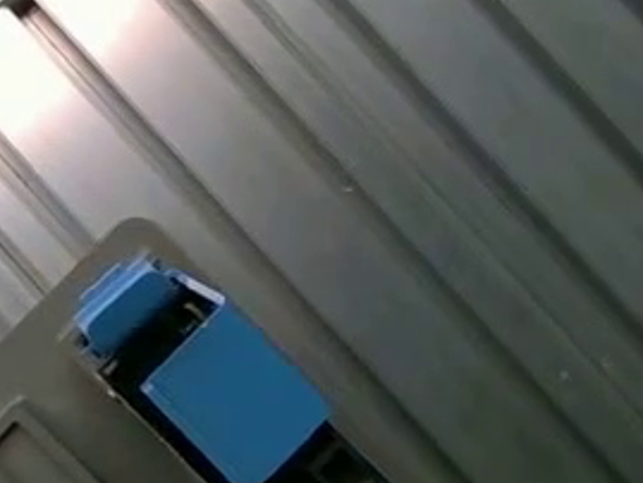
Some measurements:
**Question:** Give the depth of point x=41, y=41 relative to the camera.
(1) 312 mm
(2) 76 mm
(3) 633 mm
(4) 154 mm
**Answer:** (1) 312 mm

**Question:** camera to point x=632, y=426 distance pls
(1) 341 mm
(2) 576 mm
(3) 1645 mm
(4) 974 mm
**Answer:** (1) 341 mm

**Question:** Are the camera and point x=331, y=10 separated by more than 240 mm?
(1) No
(2) Yes
**Answer:** (2) Yes

**Question:** What's the depth of point x=601, y=142 in this frame?
(1) 1268 mm
(2) 662 mm
(3) 180 mm
(4) 346 mm
**Answer:** (4) 346 mm

